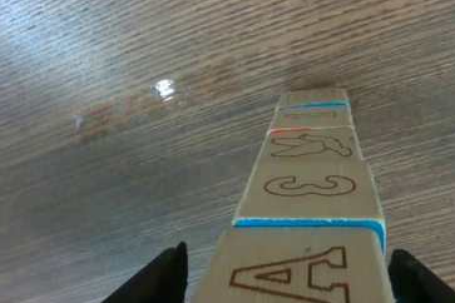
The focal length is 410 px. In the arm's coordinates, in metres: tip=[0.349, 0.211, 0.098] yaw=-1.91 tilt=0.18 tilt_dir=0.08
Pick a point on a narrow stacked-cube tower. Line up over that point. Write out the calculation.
Narrow stacked-cube tower: at (295, 288)
Going straight down, the gripper lands at: (304, 134)
Error right in the image ≈ 0.004 m
Error up in the image ≈ 0.018 m, ignoring height (the point only appears below the landing spot because of the viewpoint)
Image right, in the arm's axes = (cos(yaw), sin(yaw)) = (cos(-1.91), sin(-1.91)) = (-0.333, -0.943)
Image up, in the arm's axes = (-sin(yaw), cos(yaw)) = (0.943, -0.333)
Move = error right * image right + error up * image up = 0.004 * (-0.333, -0.943) + 0.018 * (0.943, -0.333) = (0.016, -0.010) m
New position = tip + move = (0.349, 0.211) + (0.016, -0.010) = (0.365, 0.201) m
Length of the move = sqrt(0.016^2 + (-0.010)^2) = 0.019 m
Lined up before the move (within 0.02 m)? 0.019 < 0.02, so yes
